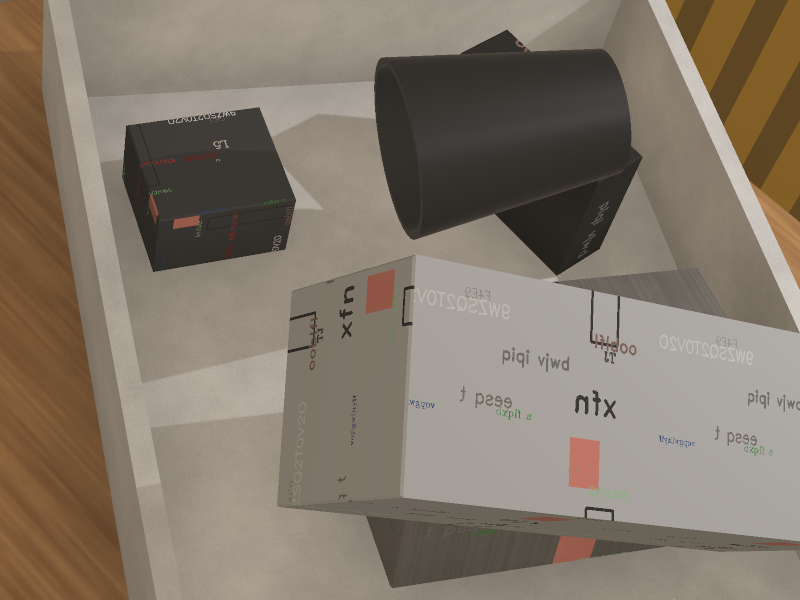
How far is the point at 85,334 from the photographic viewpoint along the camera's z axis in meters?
0.715

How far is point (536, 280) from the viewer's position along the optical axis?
1.741 ft

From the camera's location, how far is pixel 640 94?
827 millimetres

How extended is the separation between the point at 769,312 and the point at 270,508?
9.31 inches

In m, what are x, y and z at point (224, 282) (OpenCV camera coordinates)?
(-0.081, -0.008, 0.750)

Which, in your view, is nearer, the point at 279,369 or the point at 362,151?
the point at 279,369

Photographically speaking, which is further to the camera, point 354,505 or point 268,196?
point 268,196

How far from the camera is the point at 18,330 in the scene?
2.353 feet

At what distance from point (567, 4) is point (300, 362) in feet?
1.133

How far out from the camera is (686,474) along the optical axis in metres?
0.555

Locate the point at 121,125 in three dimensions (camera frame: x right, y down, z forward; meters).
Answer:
(-0.135, -0.085, 0.793)

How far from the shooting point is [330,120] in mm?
820

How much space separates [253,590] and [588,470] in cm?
18.9

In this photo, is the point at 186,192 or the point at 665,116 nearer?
the point at 186,192

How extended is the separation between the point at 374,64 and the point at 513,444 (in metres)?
0.359

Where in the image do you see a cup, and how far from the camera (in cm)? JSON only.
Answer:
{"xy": [495, 131], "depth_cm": 67.5}

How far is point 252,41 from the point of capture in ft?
2.610

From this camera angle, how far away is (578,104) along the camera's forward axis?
0.687m
